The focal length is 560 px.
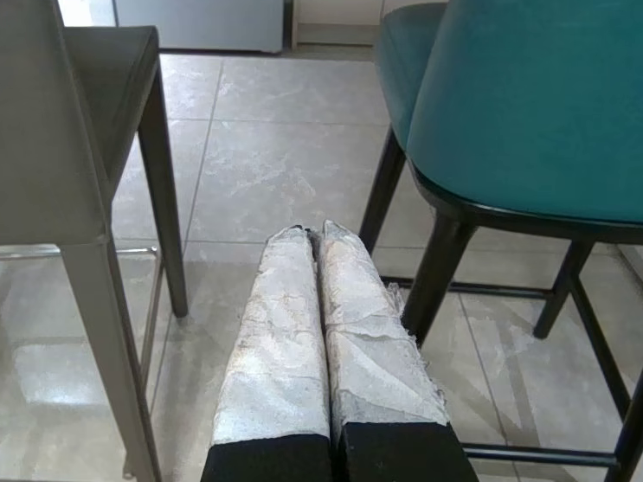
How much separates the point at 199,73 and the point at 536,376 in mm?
1572

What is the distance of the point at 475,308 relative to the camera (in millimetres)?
1231

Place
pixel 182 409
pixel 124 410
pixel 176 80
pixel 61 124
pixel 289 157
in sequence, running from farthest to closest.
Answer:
pixel 176 80 > pixel 289 157 > pixel 182 409 > pixel 124 410 > pixel 61 124

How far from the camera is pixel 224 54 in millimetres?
2211

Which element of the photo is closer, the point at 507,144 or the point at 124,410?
the point at 507,144

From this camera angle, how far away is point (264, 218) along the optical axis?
1423 millimetres

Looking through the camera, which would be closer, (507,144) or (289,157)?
(507,144)

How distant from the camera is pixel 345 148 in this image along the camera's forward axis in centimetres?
173.1

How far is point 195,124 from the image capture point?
1.78 metres

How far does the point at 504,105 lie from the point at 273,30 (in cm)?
187.7

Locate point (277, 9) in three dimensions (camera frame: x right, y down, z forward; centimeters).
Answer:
(-17.1, -85.7, 212.8)

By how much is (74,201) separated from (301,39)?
202.3 cm

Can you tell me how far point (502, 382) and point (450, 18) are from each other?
0.80m

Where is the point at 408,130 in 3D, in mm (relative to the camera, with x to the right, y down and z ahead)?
(86, -112, 593)

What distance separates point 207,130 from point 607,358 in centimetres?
129.1

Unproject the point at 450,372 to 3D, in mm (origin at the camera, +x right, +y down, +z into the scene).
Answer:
(243, 252, 1089)

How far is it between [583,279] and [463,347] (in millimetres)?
378

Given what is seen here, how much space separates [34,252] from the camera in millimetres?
1215

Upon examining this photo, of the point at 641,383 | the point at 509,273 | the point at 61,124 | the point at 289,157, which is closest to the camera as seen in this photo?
the point at 61,124

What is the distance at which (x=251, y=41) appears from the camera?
219.7cm

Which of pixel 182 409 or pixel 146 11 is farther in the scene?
pixel 146 11

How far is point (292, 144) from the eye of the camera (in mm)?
1728

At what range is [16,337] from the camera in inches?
40.90
